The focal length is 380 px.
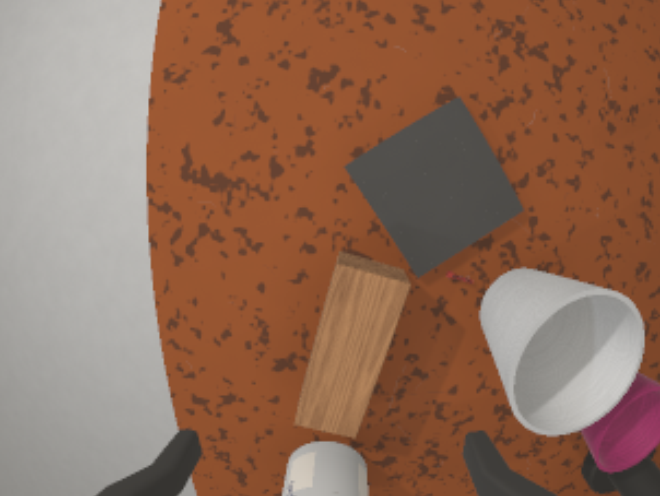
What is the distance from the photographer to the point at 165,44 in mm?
218

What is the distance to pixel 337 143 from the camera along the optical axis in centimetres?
22.6

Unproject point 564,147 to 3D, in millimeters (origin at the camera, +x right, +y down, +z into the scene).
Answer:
(155, -73, 216)

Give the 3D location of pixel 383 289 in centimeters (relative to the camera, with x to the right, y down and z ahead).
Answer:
(3.0, 2.3, 20.7)

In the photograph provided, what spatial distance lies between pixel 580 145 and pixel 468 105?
0.279 feet

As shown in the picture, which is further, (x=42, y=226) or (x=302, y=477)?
(x=42, y=226)

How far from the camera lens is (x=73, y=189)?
949 millimetres

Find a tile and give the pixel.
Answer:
[435,186]

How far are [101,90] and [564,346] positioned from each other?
1177 millimetres

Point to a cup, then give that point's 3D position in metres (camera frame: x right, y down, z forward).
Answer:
(564, 350), at (0.158, 0.065, 0.213)

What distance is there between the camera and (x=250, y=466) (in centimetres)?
28.1

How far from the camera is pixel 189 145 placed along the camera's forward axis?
0.231 m

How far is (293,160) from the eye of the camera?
23.0 centimetres

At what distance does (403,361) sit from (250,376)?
0.367 ft

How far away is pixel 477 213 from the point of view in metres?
0.224

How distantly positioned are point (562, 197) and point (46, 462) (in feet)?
6.659

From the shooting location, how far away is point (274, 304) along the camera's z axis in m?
0.249

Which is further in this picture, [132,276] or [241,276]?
[132,276]

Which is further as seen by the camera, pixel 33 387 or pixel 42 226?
pixel 33 387

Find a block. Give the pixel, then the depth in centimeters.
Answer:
(350, 344), 21.5 centimeters
